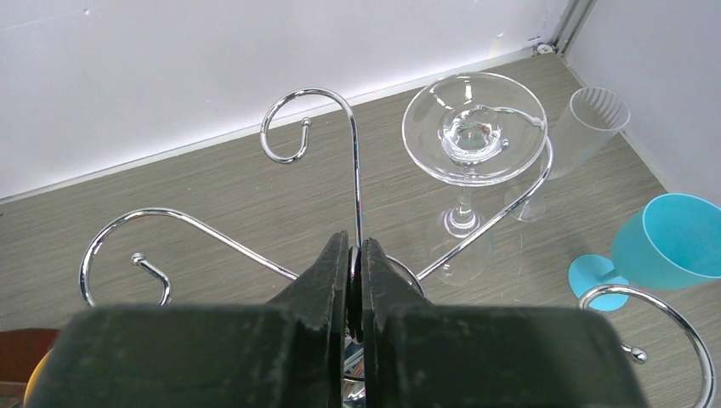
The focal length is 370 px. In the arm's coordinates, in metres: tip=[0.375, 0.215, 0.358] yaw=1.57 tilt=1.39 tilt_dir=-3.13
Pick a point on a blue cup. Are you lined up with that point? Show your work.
Blue cup: at (672, 224)
Where the gripper would land if lowered straight down: (385, 355)
Offset right in the image ≈ 0.302 m
Offset up in the image ≈ 0.106 m
Image right, in the arm's axes = (cos(yaw), sin(yaw)) = (cos(1.57), sin(1.57)) = (0.001, 1.000)
Image up, in the arm's axes = (-sin(yaw), cos(yaw)) = (-1.000, 0.001)
Move = offset right × image right + offset up × image up = 0.302 × (0.001, 1.000) + 0.106 × (-1.000, 0.001) = (-0.106, 0.302) m
Goal = tip + move = (0.375, 0.215) + (-0.106, 0.302) = (0.269, 0.517) m
Distance to move = √((-0.106)² + 0.302²) = 0.320 m
Lined up (within 0.02 m)? 0.320 ≥ 0.02, so no
